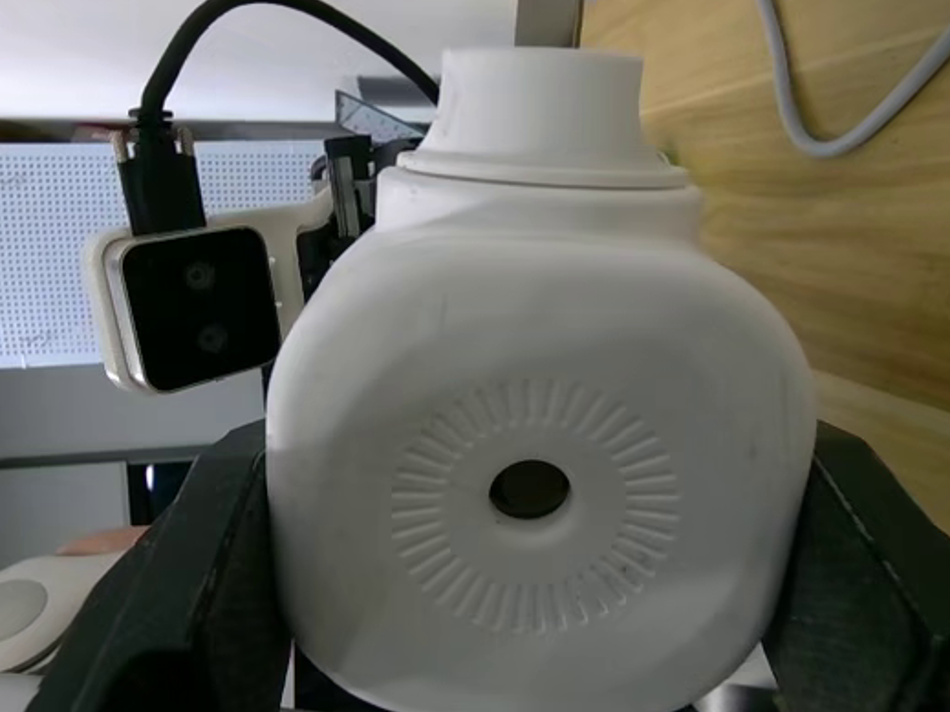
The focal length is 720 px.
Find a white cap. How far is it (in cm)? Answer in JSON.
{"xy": [529, 116], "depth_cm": 7.2}
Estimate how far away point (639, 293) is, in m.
0.068
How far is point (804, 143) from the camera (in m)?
0.313
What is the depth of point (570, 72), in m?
0.071
